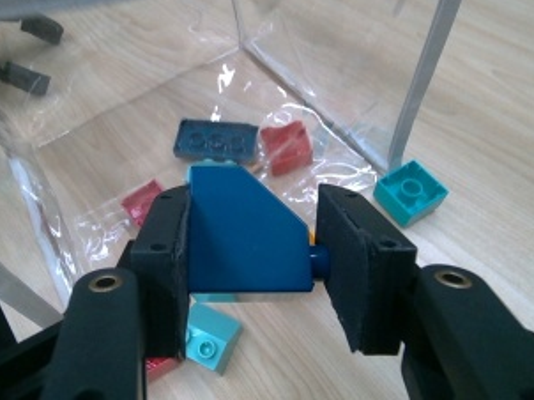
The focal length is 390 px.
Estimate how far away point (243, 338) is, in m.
0.236
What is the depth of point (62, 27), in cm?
43.6
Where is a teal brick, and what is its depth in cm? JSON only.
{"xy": [412, 188], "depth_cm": 25.5}
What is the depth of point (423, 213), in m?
0.252
